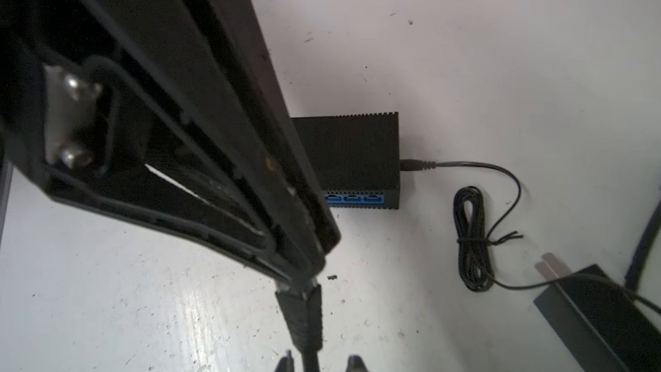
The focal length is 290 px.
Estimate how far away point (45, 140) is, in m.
0.07
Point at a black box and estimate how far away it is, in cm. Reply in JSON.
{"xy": [351, 145], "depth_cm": 22.1}
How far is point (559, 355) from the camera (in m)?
0.17
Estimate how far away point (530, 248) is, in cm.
19.5
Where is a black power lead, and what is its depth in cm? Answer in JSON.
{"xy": [475, 269], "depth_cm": 18.8}
